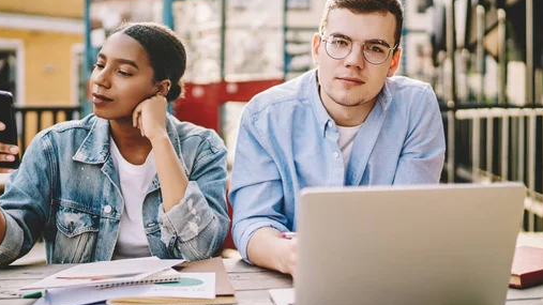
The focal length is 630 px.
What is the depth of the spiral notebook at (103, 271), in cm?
131.6
